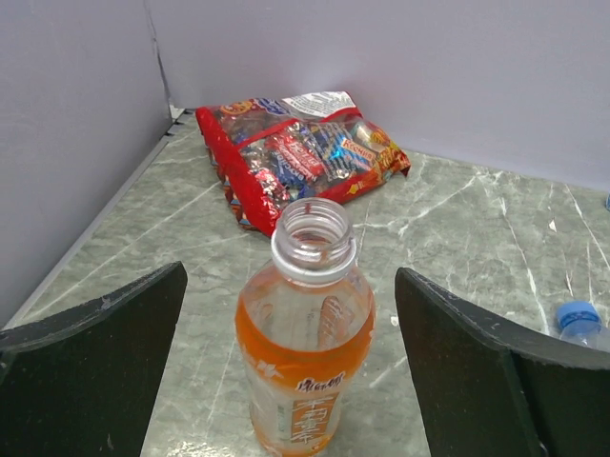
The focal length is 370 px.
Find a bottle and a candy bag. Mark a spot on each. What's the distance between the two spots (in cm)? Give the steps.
Bottle: pixel (306, 309), depth ≈ 13.9 cm
Candy bag: pixel (278, 151), depth ≈ 41.3 cm
Offset across the image ≈ 12.0 cm
Depth offset = 41.3 - 13.9 = 27.4 cm
Distance = sqrt(offset across the image^2 + depth offset^2) = sqrt(12.0^2 + 27.4^2) = 29.9 cm
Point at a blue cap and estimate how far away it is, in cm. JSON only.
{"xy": [573, 311], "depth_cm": 33.5}
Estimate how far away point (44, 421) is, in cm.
7.1
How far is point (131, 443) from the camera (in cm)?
10.7
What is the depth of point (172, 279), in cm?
13.7
